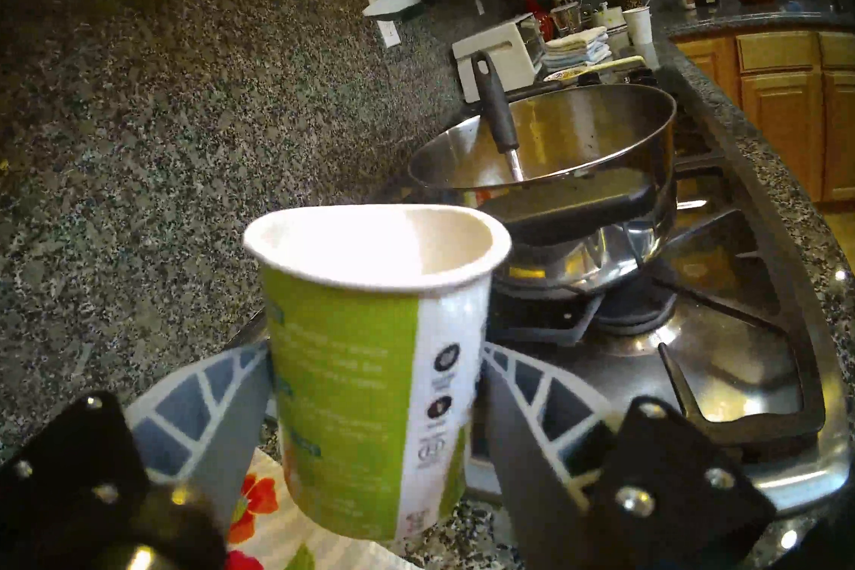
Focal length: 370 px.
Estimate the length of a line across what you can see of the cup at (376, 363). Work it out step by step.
Real size: about 11.0 cm
Opposite edges: (376, 204), (376, 541)
Apparent size = 541 - 204 = 337 px
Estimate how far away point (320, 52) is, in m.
0.627
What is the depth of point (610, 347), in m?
0.229
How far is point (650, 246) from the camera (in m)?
0.235
